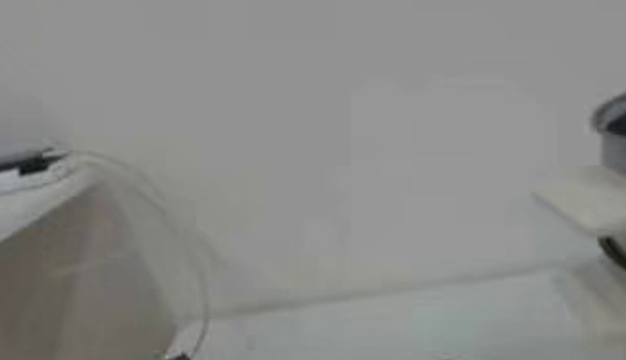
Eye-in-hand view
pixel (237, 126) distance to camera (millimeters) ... 713
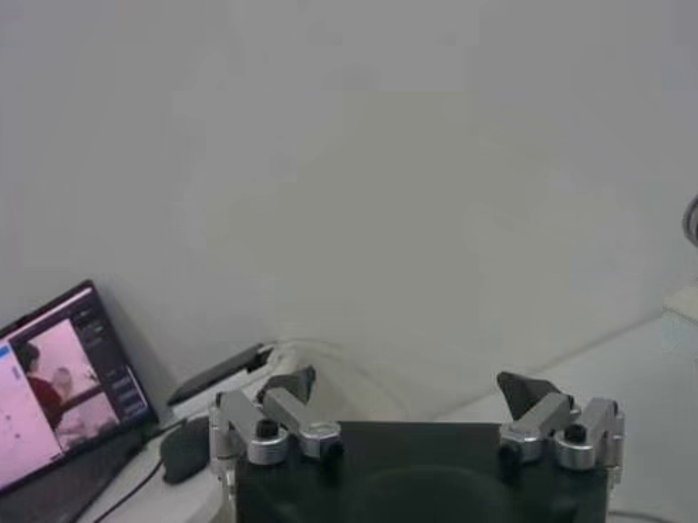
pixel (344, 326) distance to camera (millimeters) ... 723
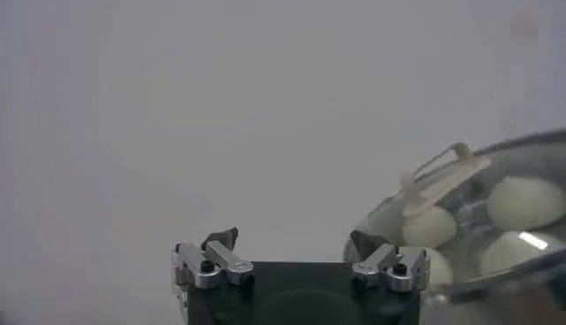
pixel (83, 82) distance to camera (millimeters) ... 655
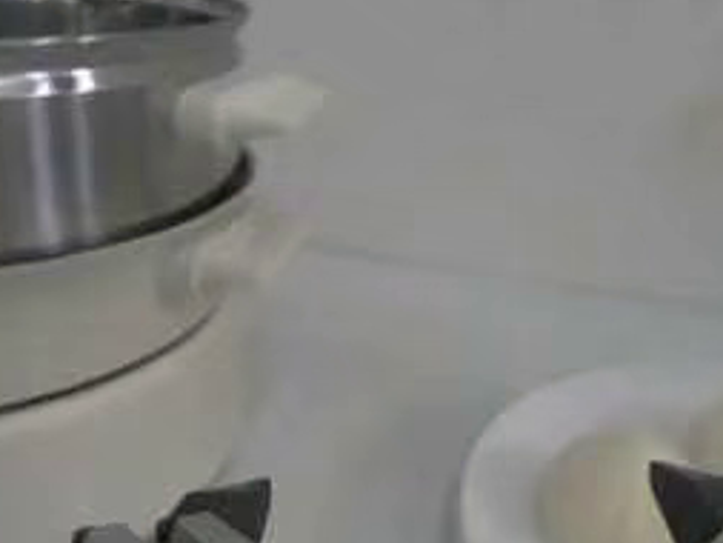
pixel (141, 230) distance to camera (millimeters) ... 359
